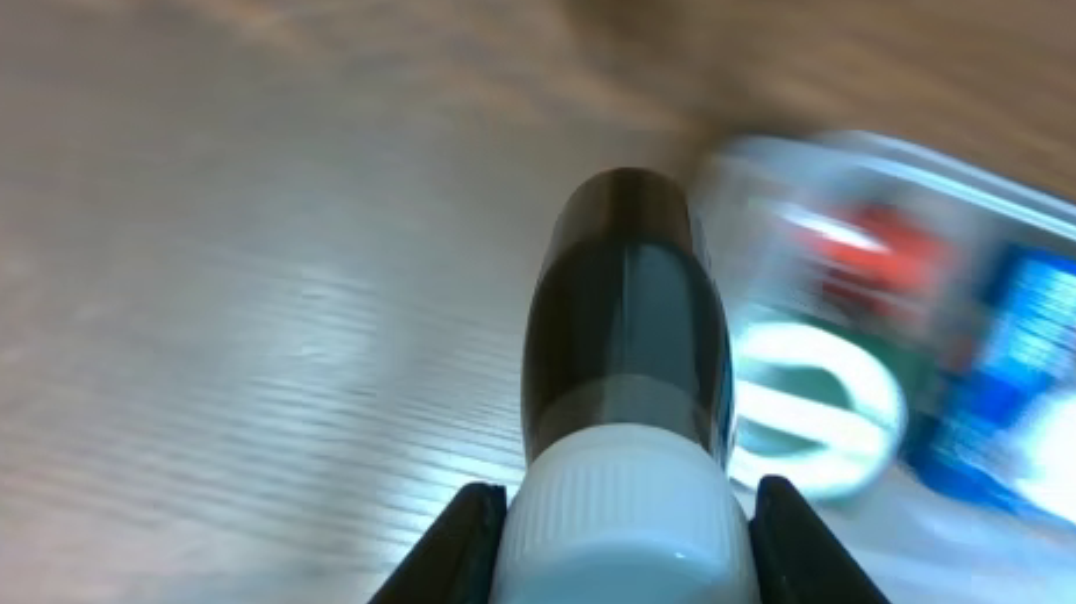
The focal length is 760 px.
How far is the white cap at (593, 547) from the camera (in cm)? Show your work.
Real span ≈ 2.5 cm
Edge pixels: (500, 547), (749, 547)
Span in the image = 749 - 500 = 249 px
Distance from the camera = focal length * real span / span in the image = 760 * 2.5 / 249 = 7.6 cm
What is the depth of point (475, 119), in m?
0.254
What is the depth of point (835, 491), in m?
0.236
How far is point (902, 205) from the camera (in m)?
0.284
